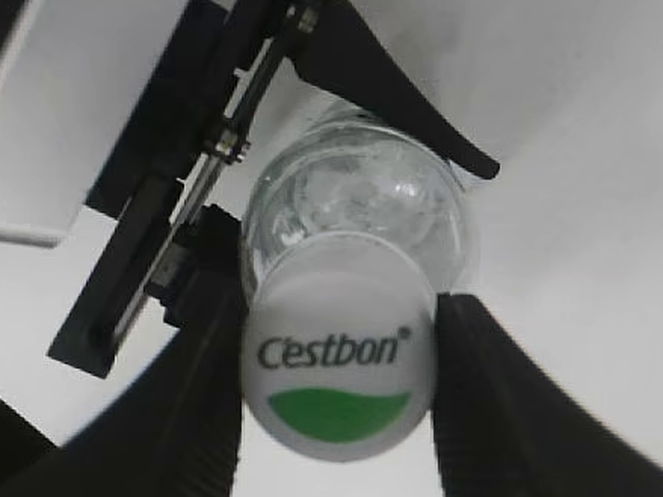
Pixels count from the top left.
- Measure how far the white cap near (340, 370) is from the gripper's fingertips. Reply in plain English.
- Measured at the fingertips, my distance to the white cap near (340, 370) is 1.3 centimeters.
